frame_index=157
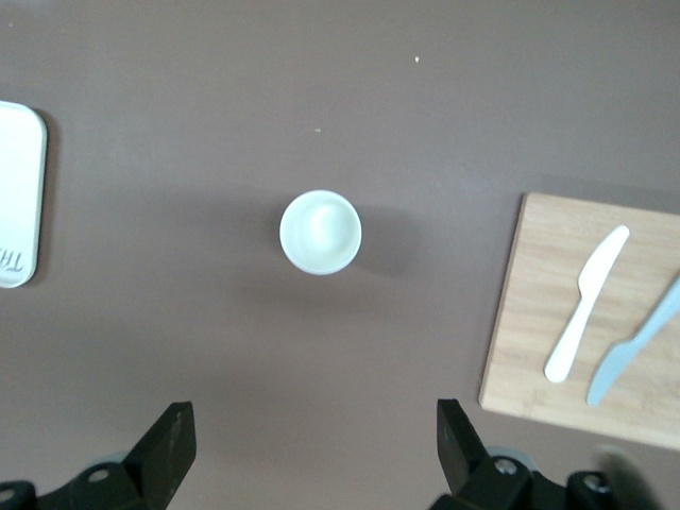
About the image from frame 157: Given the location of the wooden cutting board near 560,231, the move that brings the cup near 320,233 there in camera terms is 25 cm right, 0 cm up and 0 cm back.
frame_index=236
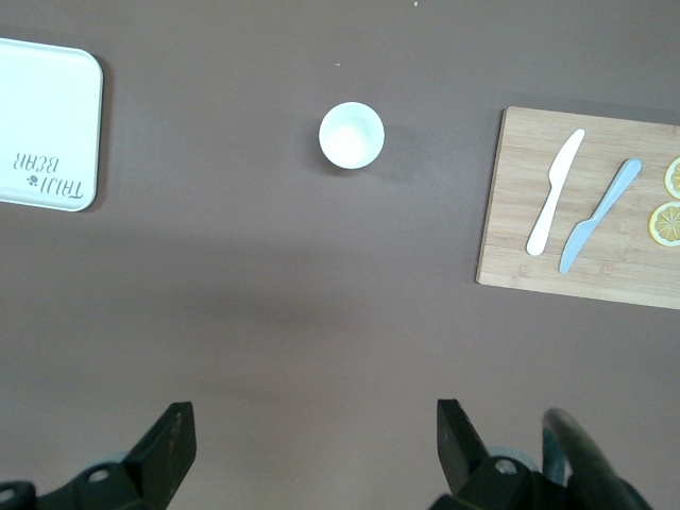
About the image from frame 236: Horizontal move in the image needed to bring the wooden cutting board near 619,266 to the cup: left.
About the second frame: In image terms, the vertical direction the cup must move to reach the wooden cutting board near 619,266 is down.
